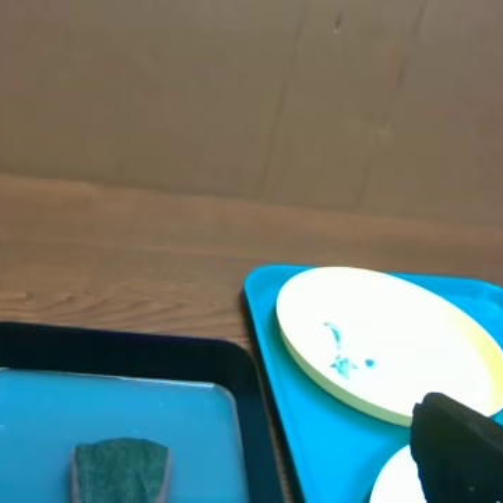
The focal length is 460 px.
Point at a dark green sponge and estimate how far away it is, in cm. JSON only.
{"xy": [119, 468], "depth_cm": 23.1}
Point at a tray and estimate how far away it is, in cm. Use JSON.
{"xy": [270, 348], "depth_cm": 36.4}
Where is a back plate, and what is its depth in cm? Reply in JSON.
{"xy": [389, 343], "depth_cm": 38.5}
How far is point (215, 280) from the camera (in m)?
0.446
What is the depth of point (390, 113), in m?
0.589
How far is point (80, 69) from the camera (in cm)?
54.3
